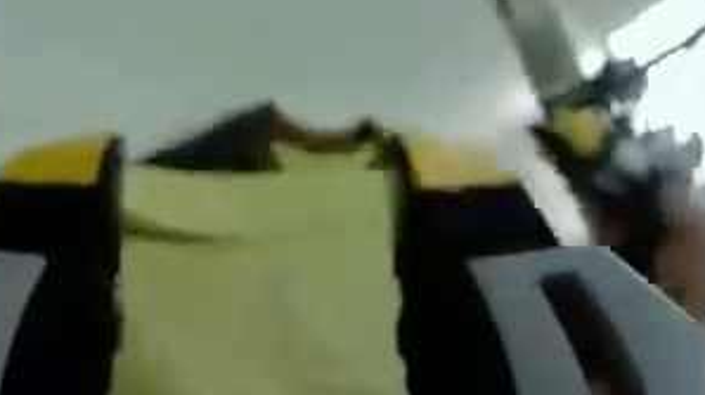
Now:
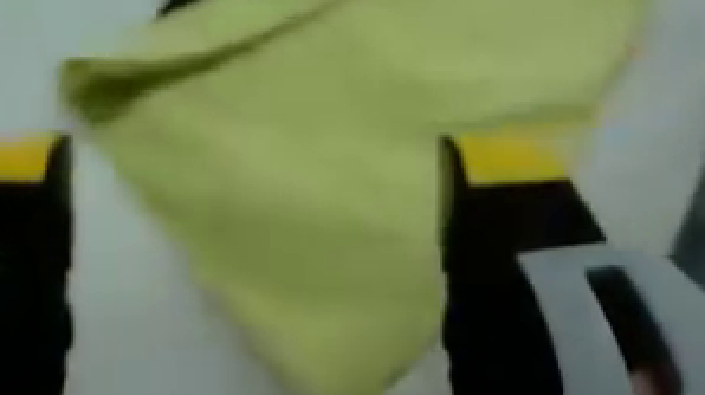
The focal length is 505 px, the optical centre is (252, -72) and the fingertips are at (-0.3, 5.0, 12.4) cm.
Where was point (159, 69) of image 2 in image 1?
[139, 224]
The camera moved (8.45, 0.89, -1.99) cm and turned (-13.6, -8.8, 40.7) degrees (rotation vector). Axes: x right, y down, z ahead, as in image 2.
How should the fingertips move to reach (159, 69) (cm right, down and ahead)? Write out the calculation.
In image 1: (139, 224)
Lens distortion: noticeable, but triangulation still works here
Corrected for the turn = (139, 224) rotated by (13.6, 8.8, -40.7) degrees = (379, 66)
Parallax in x = 379 - 159 = 220 px
Pixels from centre = 379 - 252 = 127 px
Depth = (focal length · move right - pixels from centre · move ahead) / parallax = (505 · 8.45 - 127 · (-1.99)) / 220 = (4267.25 - (-252.73)) / 220 = 4519.98 / 220 = 20.5 cm
Right of the camera ≈ -3.9 cm
Down from the camera ≈ 6.0 cm
Offset = (right, down, depth) - fingertips = (-3.9, 6.0, 20.5) - (-0.3, 5.0, 12.4) = (-3.6, 1.0, 8.1) cm
Between the fingers? no
